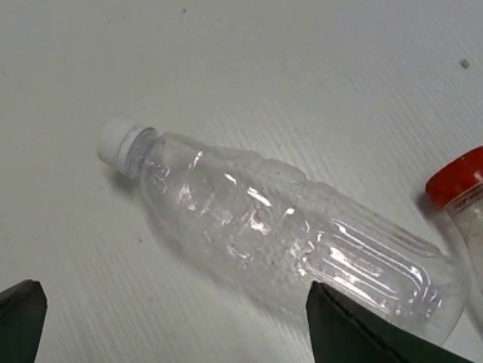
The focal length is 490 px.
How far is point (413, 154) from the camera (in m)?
0.296
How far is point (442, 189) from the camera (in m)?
0.264
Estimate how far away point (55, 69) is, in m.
0.340
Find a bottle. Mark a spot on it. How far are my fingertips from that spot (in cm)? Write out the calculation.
Where the fingertips would meet: pixel (174, 295), depth ~ 14.9 cm
Bottle: pixel (272, 232), depth ~ 29.5 cm
Ahead = object depth - fingertip depth = 29.5 - 14.9 = 14.6 cm
Right of the fingertips ~ 5.2 cm
Down from the fingertips ~ -2.1 cm
Total distance = sqrt(ahead**2 + right**2 + down**2) = sqrt(14.6**2 + 5.2**2 + (-2.1)**2) = 15.6 cm
